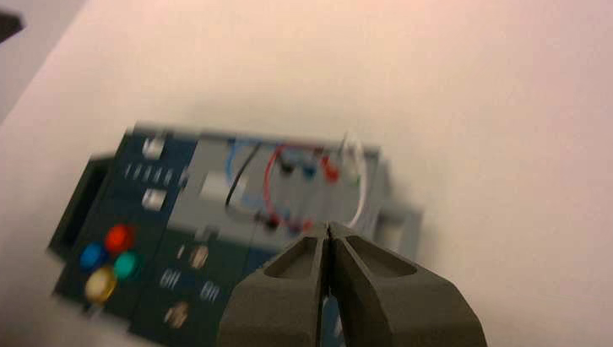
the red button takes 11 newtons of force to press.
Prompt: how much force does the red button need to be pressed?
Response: 11 newtons

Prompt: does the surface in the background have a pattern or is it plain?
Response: plain, no pattern

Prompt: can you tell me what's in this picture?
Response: a blurry view of a dark and grey board with colourful round buttons and cables on a pale surface, with a black gripper in front of it.

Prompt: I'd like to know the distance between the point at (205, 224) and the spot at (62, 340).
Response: 28.0 cm

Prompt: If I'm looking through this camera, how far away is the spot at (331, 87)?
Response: 48.2 cm

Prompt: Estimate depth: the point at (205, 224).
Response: 35.5 cm

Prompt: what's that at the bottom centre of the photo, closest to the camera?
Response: black gripper fingers

